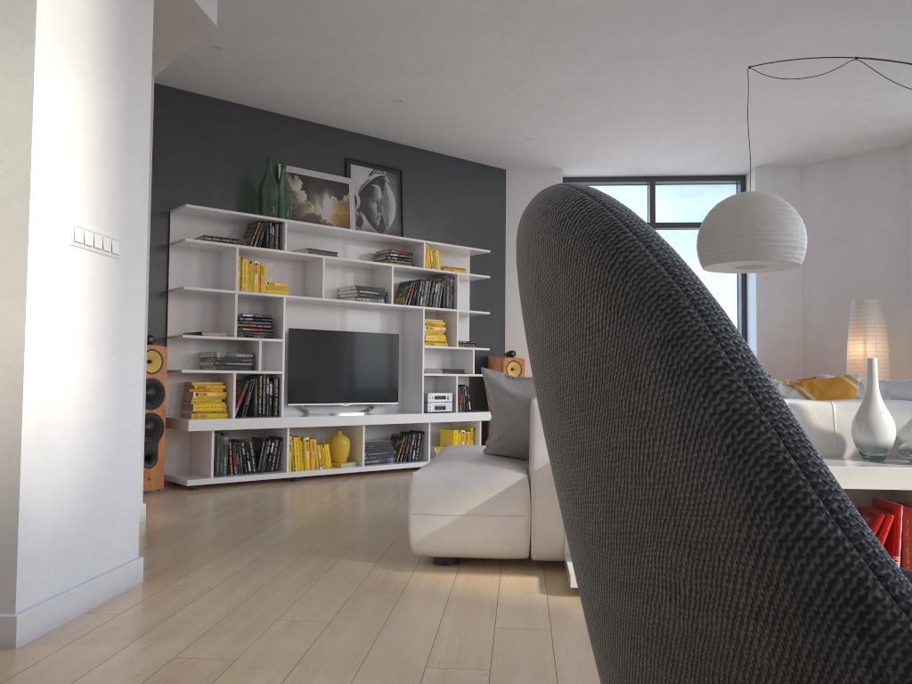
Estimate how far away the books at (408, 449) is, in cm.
696.6
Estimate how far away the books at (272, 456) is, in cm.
615.1
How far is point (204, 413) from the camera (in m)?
5.913
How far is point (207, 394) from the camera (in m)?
5.933
